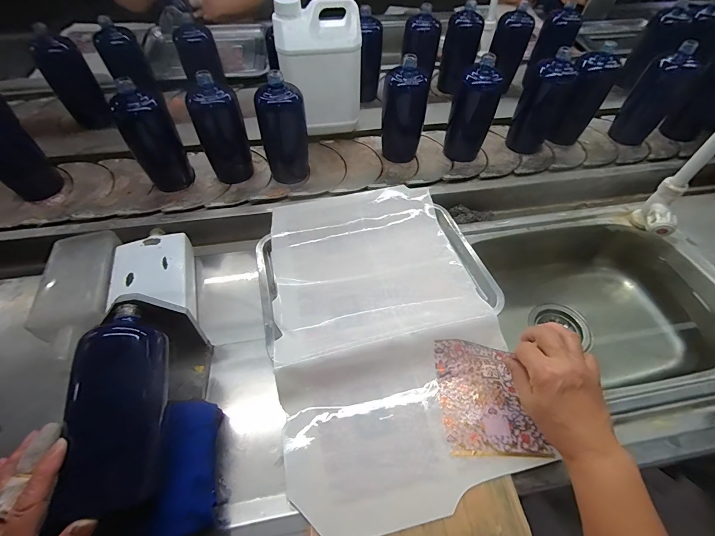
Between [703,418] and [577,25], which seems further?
[577,25]

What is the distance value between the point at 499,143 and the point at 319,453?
71.7 cm

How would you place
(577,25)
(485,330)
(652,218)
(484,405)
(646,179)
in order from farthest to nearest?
(577,25) → (646,179) → (652,218) → (485,330) → (484,405)

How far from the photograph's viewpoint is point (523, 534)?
34.1cm

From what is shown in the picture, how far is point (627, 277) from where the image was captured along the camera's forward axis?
641mm

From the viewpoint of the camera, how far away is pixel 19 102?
2.742 feet

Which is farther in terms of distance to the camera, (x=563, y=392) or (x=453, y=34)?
(x=453, y=34)

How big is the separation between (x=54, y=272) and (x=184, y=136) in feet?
1.142

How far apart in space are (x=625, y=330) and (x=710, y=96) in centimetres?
56.0

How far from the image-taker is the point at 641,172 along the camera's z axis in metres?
0.687

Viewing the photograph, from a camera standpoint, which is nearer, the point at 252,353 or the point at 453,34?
the point at 252,353

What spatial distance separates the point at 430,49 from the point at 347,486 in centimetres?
88.1

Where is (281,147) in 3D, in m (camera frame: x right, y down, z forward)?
(-0.139, -0.219, 0.615)

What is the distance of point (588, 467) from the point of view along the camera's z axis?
30.5 cm

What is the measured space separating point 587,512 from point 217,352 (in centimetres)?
44.7

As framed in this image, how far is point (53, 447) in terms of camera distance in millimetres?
286

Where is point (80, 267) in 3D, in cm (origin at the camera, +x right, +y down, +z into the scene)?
(-43.4, 0.0, 52.8)

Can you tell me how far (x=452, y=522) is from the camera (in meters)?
0.346

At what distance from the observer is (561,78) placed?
625 millimetres

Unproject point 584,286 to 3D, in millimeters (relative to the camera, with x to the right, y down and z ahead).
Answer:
(452, 37, 672)

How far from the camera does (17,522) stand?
261 mm

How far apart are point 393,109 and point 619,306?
568 mm

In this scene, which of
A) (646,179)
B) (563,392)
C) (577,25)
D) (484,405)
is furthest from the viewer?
(577,25)
